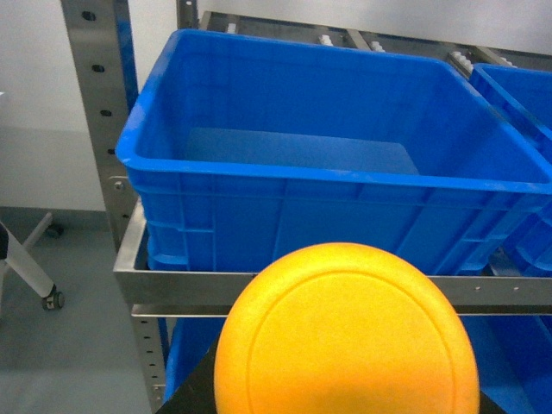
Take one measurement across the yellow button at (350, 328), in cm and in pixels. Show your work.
Real size ≈ 5.2 cm
Edge pixels: (223, 328), (463, 328)
Apparent size = 463 - 223 = 240 px
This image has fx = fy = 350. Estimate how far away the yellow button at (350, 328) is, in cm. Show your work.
Distance = focal length * real size / apparent size = 350 * 5.2 / 240 = 7.6 cm
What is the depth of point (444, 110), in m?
0.518
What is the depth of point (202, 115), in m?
0.569
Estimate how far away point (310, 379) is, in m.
0.073
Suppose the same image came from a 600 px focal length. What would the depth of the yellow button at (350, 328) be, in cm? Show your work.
Distance = focal length * real size / apparent size = 600 * 5.2 / 240 = 13.0 cm
